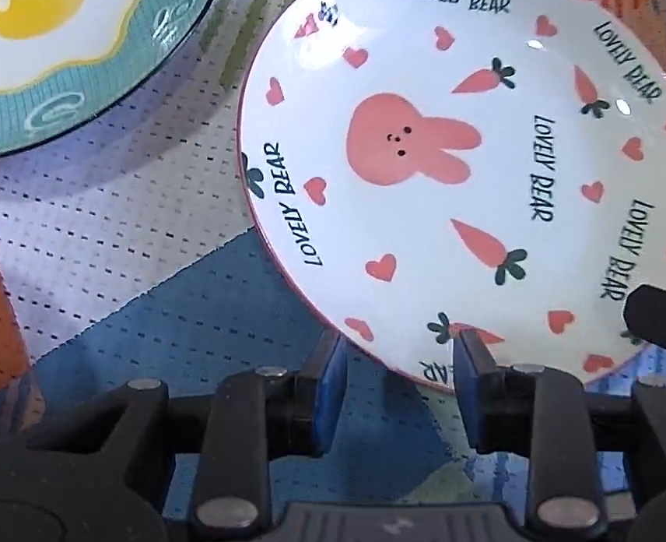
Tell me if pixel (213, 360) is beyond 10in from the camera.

no

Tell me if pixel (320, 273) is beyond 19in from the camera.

no

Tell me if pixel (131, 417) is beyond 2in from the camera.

yes

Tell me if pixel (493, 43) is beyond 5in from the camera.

yes

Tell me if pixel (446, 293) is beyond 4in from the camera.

yes

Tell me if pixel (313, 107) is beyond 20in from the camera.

no

